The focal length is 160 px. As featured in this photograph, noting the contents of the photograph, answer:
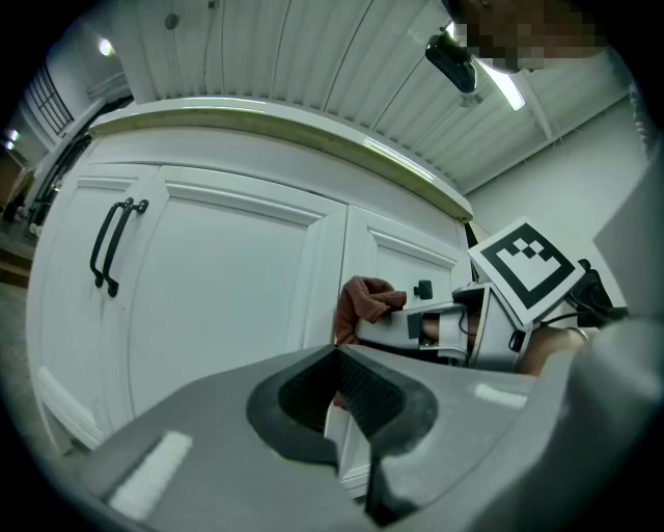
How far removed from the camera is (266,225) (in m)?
0.179

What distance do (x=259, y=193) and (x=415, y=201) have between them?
288 mm

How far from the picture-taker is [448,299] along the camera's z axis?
10.34 inches

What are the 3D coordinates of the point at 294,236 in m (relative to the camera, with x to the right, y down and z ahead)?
(-0.048, -0.037, 0.188)

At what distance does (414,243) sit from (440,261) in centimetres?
7.8

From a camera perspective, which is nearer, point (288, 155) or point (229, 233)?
point (229, 233)

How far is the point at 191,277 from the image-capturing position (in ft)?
0.447

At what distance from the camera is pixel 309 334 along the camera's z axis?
164 millimetres

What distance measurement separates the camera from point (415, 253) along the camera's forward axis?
0.248m

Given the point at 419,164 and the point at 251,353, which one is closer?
the point at 251,353

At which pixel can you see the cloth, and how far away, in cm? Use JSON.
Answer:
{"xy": [366, 302], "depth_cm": 13.7}

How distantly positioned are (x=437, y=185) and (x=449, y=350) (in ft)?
1.060

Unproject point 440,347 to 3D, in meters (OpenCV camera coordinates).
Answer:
(0.082, 0.062, 0.098)

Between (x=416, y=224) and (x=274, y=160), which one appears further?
(x=416, y=224)

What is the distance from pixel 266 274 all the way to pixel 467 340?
0.194 metres

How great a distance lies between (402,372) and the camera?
64 millimetres

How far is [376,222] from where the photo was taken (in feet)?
0.747

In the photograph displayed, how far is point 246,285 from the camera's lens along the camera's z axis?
0.157 metres
